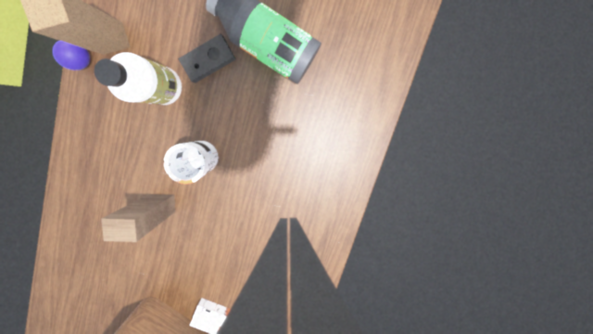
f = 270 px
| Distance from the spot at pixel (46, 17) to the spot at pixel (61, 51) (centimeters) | 9 cm |
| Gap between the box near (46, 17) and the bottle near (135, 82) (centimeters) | 4 cm |
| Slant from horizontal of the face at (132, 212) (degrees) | 90 deg |
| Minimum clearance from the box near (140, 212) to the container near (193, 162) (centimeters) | 5 cm |
